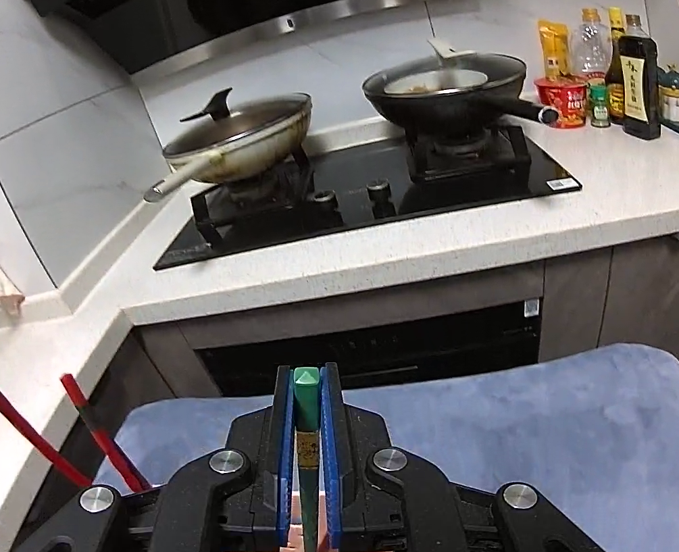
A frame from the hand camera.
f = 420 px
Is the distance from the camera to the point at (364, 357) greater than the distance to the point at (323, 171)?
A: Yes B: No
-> B
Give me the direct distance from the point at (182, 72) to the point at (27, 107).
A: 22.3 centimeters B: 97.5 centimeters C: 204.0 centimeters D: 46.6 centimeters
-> D
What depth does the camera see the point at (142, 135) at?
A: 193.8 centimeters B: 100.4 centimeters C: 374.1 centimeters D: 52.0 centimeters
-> B
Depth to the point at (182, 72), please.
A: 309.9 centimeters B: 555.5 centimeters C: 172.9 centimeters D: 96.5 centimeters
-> D
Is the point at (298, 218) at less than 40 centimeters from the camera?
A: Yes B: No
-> B
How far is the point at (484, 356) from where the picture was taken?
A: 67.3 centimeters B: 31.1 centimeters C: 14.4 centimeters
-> A
